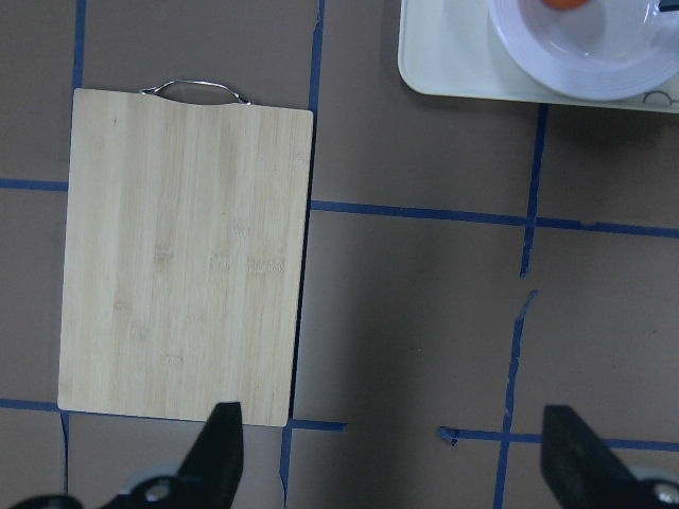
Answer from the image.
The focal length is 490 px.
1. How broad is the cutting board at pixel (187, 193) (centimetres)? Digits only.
24.3
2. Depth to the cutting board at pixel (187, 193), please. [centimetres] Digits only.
50.3
